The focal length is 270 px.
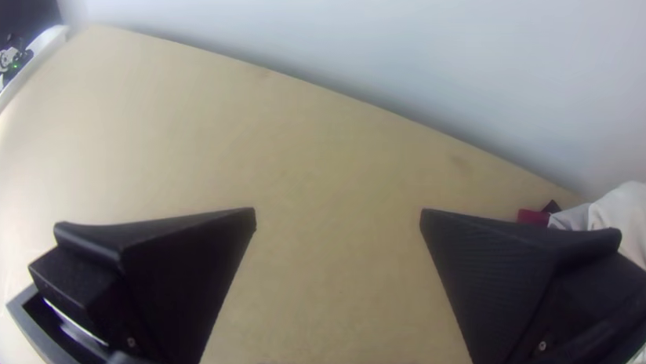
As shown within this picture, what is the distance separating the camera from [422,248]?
0.26 metres

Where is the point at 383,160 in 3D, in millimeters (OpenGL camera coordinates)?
(71, 25, -308)

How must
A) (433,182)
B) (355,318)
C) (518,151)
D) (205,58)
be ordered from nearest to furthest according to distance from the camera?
(355,318)
(433,182)
(205,58)
(518,151)

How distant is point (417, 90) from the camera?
1.412 ft

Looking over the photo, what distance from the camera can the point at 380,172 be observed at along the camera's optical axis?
0.30 m

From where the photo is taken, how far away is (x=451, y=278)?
8.3 cm

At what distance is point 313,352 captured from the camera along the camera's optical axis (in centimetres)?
19.8

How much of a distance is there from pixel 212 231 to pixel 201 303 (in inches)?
0.92

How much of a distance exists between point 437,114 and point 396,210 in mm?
269

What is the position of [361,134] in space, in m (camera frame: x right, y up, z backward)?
(0.046, 0.058, -0.323)

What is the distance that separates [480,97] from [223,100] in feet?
1.34

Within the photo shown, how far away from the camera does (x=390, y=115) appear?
346 millimetres

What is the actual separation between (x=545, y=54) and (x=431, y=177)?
27.8cm

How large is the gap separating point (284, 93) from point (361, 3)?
0.19 meters

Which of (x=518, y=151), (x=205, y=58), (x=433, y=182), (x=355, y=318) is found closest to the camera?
(x=355, y=318)

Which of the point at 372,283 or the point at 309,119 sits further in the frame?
the point at 309,119

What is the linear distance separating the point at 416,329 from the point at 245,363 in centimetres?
15.5

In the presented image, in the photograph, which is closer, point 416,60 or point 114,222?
point 114,222

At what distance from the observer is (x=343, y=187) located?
0.28 meters

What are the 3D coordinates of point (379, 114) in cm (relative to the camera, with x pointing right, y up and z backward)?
(7.4, 8.8, -34.4)

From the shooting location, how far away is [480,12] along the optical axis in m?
0.27

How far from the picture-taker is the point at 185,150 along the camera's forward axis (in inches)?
11.05

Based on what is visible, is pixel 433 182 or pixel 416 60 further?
pixel 416 60
